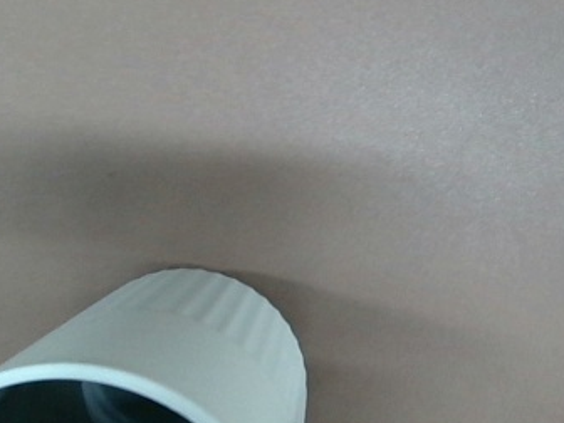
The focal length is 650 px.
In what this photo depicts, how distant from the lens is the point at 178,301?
166 mm

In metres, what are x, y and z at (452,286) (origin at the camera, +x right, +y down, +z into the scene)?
(0.057, 0.025, 0.213)

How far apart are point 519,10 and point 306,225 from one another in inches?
3.81

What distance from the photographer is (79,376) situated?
11.8 cm

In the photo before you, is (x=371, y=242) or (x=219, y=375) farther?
(x=371, y=242)

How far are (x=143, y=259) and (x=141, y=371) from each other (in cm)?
10.0

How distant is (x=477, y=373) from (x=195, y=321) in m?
0.110

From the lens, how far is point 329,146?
211 mm

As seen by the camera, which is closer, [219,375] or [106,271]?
[219,375]

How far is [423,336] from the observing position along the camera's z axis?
215 mm

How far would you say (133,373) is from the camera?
0.119 meters

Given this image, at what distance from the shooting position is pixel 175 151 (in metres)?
0.214

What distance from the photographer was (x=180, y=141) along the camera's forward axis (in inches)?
8.40

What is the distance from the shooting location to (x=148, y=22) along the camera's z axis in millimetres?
210

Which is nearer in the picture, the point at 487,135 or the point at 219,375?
the point at 219,375

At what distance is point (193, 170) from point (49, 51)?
0.059m

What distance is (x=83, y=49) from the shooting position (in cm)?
21.2

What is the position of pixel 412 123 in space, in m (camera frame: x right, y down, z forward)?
(0.042, -0.028, 0.209)

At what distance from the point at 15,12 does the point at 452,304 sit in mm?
169

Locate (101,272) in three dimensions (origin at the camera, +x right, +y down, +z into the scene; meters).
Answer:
(-0.059, 0.020, 0.219)

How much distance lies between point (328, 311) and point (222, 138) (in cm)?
6.7
